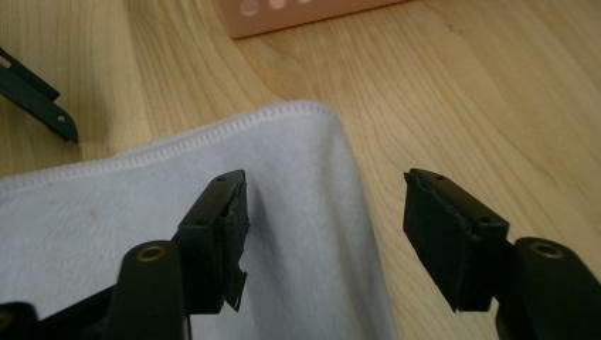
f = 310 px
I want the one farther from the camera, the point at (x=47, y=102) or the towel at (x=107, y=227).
The point at (x=47, y=102)
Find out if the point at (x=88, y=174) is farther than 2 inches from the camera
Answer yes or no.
Yes
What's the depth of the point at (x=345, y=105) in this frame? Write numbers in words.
Six inches
